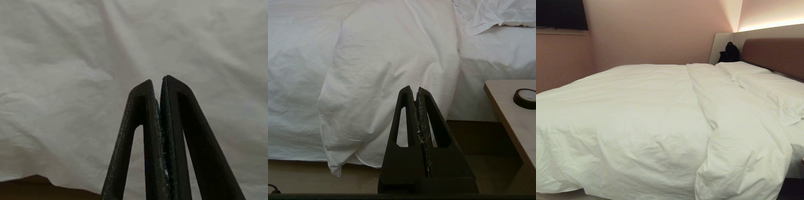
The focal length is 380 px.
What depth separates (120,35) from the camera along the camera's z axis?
1.800 ft

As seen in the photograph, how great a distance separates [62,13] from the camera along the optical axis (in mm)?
563

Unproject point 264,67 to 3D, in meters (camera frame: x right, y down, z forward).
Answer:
(0.185, -0.046, 0.544)

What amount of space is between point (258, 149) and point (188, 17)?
22.9cm

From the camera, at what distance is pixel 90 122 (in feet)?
1.981

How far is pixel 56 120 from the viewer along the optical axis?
0.591 meters

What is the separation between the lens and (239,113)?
0.565 metres

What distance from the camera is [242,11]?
53.5cm

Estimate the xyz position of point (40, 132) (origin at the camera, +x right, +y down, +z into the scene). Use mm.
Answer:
(-146, 51, 591)

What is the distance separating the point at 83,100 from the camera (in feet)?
1.940

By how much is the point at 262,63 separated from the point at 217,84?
0.068m

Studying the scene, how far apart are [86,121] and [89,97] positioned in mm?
41

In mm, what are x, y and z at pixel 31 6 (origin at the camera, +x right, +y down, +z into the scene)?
(-153, -140, 567)

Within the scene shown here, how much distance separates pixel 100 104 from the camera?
596 millimetres

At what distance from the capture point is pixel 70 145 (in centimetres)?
60.7

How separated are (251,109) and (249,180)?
13.6 cm
